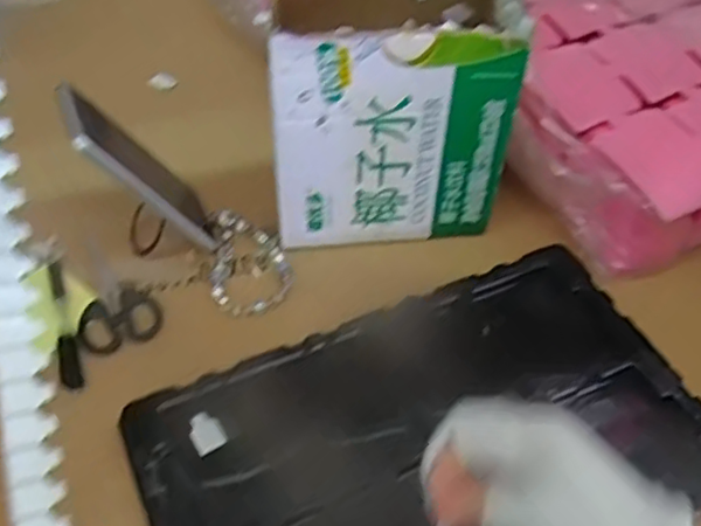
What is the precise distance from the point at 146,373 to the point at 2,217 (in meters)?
0.17

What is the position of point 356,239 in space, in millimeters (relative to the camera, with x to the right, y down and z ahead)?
(6, -21, 635)

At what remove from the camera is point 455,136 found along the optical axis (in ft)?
1.85

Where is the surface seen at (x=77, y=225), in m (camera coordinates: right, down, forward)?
(-0.233, -0.032, 0.632)

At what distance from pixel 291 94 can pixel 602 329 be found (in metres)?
0.29

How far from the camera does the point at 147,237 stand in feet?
2.09

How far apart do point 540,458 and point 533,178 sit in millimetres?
340

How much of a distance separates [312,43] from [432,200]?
0.18m

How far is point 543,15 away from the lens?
69.3 centimetres

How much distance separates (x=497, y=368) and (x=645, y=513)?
20.7cm

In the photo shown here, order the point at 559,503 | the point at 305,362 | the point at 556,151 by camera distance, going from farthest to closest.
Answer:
the point at 556,151 → the point at 305,362 → the point at 559,503

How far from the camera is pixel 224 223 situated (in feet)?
2.12

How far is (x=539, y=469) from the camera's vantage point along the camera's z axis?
35.8 centimetres

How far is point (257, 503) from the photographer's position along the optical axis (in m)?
0.48

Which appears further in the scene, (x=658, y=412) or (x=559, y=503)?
(x=658, y=412)

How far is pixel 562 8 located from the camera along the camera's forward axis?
70.7cm

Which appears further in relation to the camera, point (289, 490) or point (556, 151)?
point (556, 151)

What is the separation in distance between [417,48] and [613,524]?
31.8 cm

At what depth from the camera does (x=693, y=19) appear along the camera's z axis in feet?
2.32

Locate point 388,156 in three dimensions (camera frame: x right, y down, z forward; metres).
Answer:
(0.029, -0.083, 0.573)

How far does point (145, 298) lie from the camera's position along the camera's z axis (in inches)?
23.57

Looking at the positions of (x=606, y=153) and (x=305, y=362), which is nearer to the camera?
(x=305, y=362)

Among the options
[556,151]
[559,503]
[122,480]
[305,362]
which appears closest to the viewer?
[559,503]
